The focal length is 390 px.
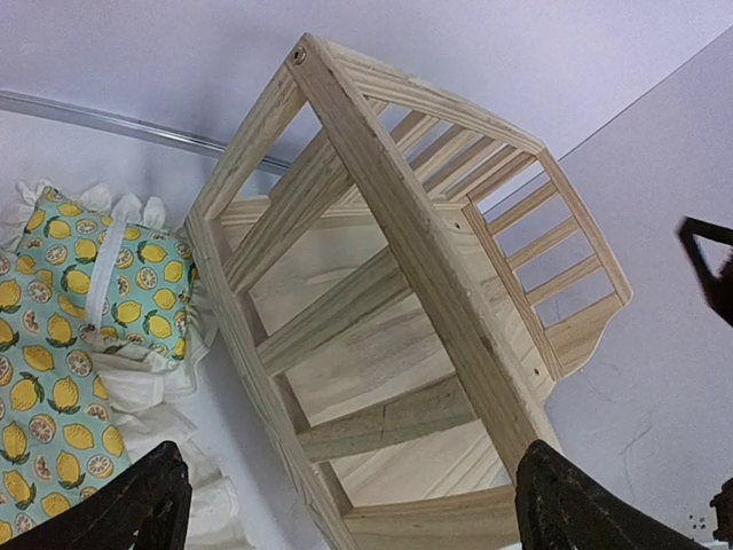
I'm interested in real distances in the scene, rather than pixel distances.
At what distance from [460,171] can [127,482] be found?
0.525 m

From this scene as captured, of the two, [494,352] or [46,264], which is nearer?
[494,352]

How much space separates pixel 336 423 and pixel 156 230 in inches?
10.10

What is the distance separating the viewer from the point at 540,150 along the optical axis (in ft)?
1.889

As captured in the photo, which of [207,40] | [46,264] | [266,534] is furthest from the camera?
[207,40]

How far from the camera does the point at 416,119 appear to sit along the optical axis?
347mm

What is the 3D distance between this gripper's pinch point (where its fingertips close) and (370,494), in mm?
253

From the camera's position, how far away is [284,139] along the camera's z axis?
1.945 feet

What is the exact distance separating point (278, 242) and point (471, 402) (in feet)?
0.514

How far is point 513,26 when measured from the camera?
47.9cm

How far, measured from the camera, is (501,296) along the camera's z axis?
64.3cm

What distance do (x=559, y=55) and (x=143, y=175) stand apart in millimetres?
667

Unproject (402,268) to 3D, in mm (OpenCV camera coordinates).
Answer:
(21, 0, 183)

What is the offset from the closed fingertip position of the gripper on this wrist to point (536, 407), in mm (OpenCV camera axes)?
(80, 8, 59)

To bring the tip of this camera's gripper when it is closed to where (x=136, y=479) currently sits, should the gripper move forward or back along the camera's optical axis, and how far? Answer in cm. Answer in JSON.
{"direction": "back", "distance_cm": 2.4}

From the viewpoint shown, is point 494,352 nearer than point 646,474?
Yes

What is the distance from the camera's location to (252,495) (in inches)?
13.06

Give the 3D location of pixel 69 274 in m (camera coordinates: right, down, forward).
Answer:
(-0.242, 0.005, 0.268)

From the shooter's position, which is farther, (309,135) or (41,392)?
(309,135)

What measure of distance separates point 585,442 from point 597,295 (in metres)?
0.315

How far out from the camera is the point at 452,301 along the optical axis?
0.166m

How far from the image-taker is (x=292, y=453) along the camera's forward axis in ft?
0.900

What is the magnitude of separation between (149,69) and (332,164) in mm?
389

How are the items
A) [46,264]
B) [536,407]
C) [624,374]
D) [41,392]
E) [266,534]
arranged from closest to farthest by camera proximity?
[536,407]
[41,392]
[46,264]
[266,534]
[624,374]

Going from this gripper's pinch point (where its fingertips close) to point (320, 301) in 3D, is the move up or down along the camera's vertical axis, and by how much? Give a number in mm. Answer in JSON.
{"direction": "up", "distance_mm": 33}

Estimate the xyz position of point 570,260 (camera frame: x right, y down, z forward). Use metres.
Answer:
(0.465, -0.018, 0.766)

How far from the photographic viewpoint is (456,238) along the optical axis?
2.089 feet
